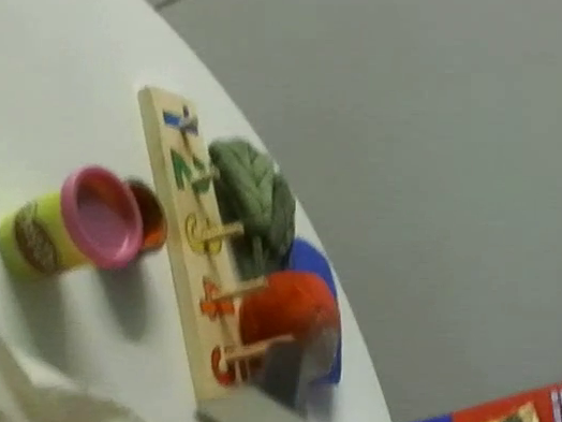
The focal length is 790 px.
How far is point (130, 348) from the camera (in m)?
0.468
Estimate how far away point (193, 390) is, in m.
0.514
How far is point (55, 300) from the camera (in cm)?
42.3
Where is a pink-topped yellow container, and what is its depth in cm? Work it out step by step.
Pixel: (74, 228)
Edges: (64, 180), (74, 268)
Size in pixels = sqrt((74 - 64)^2 + (268 - 180)^2) = 89 px
Actual size ≈ 4.5 cm
Depth = focal length * actual size / size in pixels = 790 * 4.5 / 89 = 39.9 cm
